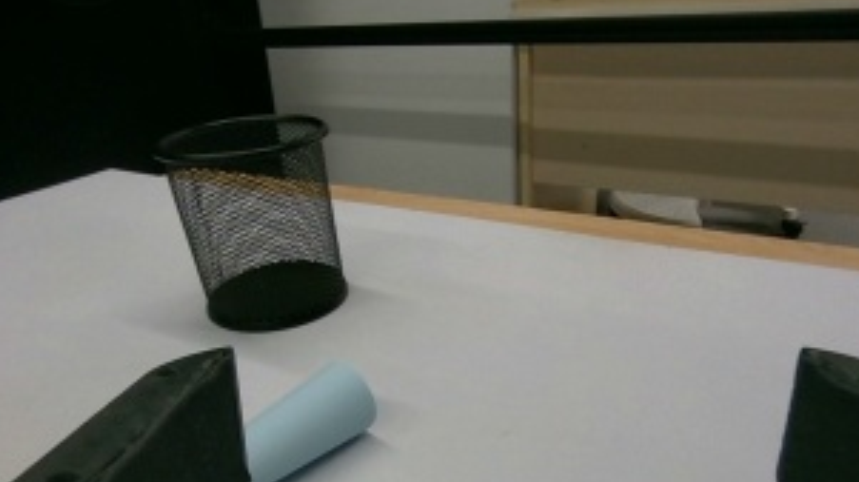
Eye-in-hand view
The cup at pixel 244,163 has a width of 7.6 cm.
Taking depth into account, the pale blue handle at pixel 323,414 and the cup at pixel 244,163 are 13.5 cm apart.
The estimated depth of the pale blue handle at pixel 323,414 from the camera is 23.5 cm.
